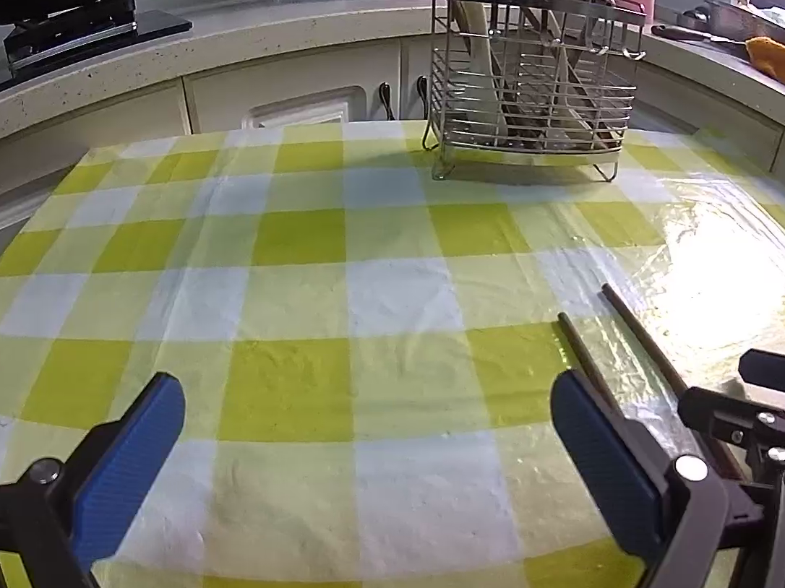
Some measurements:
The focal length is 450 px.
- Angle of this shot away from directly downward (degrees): 47 deg
